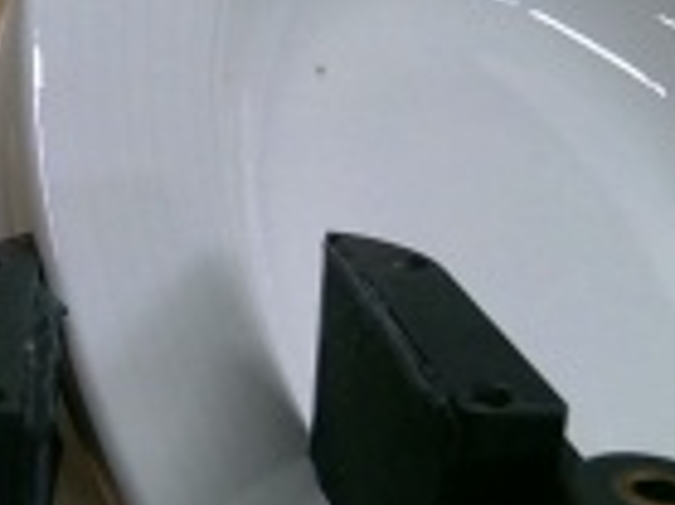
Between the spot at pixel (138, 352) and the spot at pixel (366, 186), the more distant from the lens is the spot at pixel (366, 186).
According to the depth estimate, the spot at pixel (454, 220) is 0.186 metres from the camera.
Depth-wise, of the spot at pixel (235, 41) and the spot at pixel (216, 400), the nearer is the spot at pixel (216, 400).
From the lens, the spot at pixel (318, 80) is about 0.172 metres away.
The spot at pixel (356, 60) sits 0.180 metres from the camera.
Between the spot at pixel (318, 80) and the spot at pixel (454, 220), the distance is 0.035 metres.
